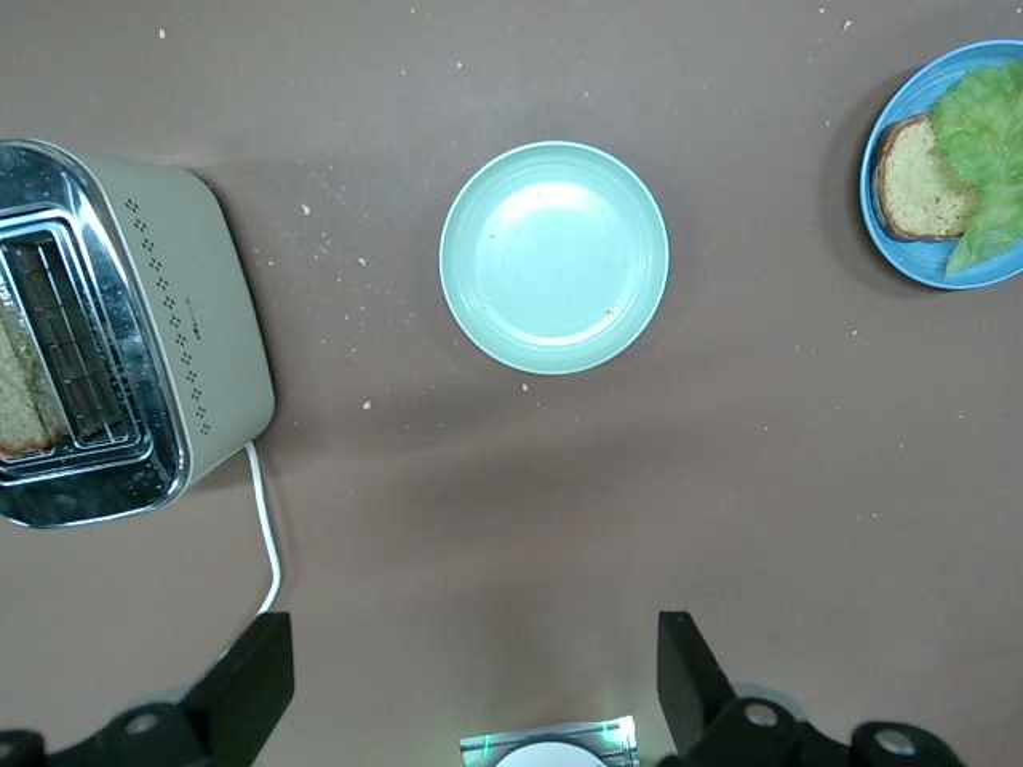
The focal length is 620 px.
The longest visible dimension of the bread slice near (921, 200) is 10.8 centimetres.
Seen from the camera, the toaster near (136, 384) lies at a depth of 40.0 centimetres.
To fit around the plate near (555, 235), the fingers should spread 19.8 centimetres.
